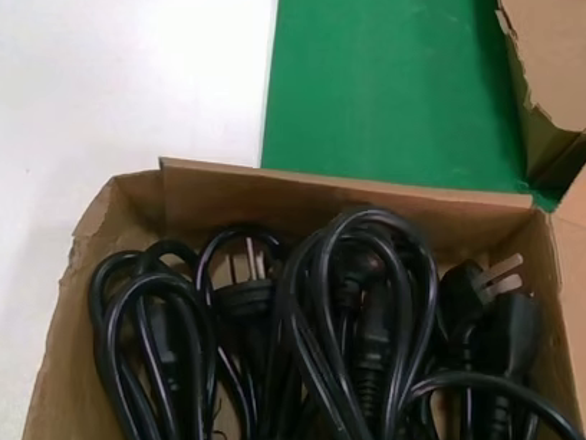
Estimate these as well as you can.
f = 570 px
(1) How far is the full box at (92, 311) located from the spot at (516, 111)?
Solution: 288 mm
(2) Kindly provide the distance between the spot at (453, 404) and the spot at (194, 91).
Solution: 225 mm
(3) Quick one: depth of the full box at (92, 311)?
Solution: 235 mm
(4) Is the spot at (510, 393) located more distant from the camera compared to the spot at (142, 30)?
Solution: no
(5) Need the camera-distance difference: the spot at (516, 111) minus the spot at (453, 404).
Solution: 116 mm
(6) distance camera the spot at (287, 190)
Solution: 255 mm
(7) need distance the spot at (142, 30) to the spot at (287, 190)
Solution: 170 mm
